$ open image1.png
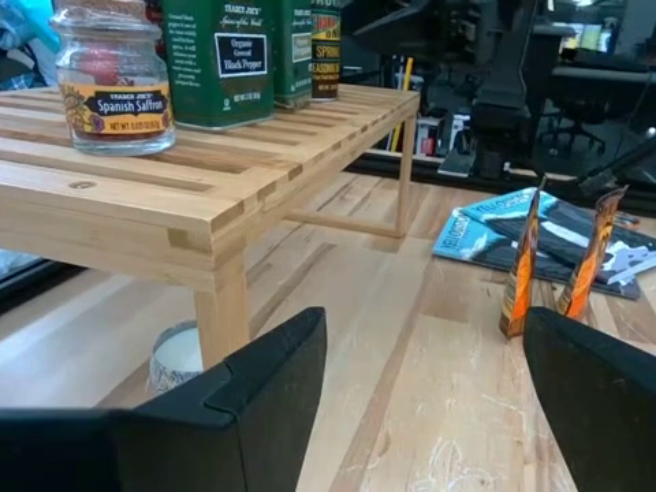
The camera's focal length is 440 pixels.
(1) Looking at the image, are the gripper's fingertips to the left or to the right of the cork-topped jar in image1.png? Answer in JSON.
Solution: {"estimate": "right"}
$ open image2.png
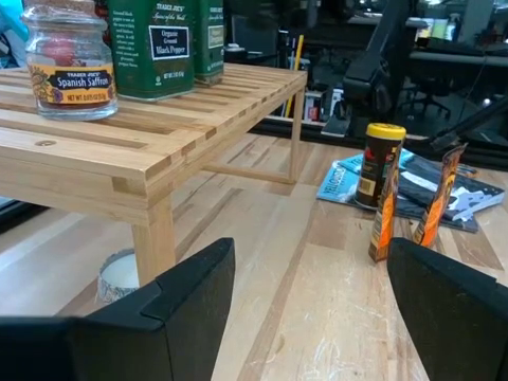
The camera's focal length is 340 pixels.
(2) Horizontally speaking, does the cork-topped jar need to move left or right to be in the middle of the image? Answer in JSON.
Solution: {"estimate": "right"}
